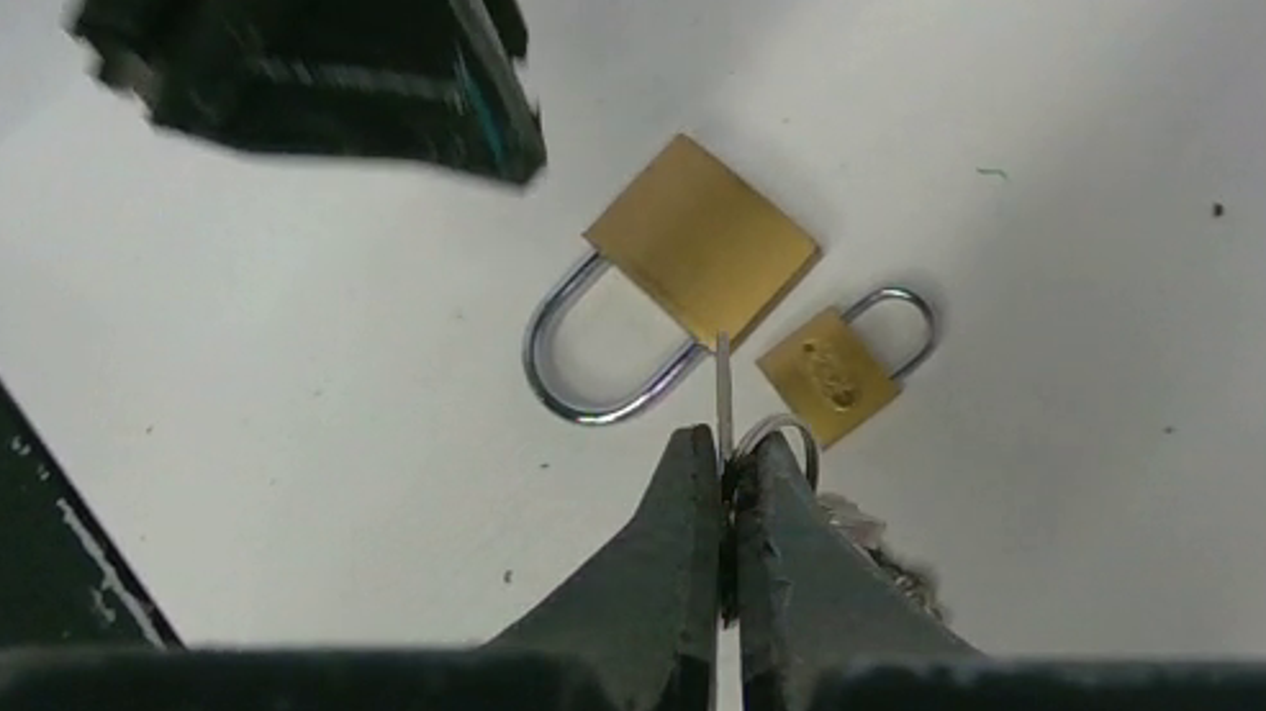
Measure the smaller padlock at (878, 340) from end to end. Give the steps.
Real size ≈ 5.8 cm
Opposite edges: (789, 408), (928, 303)
Size in pixels = √((928 − 789)² + (408 − 303)²) = 174 px
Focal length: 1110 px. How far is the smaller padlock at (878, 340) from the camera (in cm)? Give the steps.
Distance = focal length × real size ÷ size in pixels = 1110 × 5.8 ÷ 174 = 37.0 cm
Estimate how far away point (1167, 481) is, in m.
0.338
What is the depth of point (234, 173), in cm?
42.9
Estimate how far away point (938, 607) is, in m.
0.338
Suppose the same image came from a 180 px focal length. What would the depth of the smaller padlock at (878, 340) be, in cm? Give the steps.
Distance = focal length × real size ÷ size in pixels = 180 × 5.8 ÷ 174 = 6.0 cm
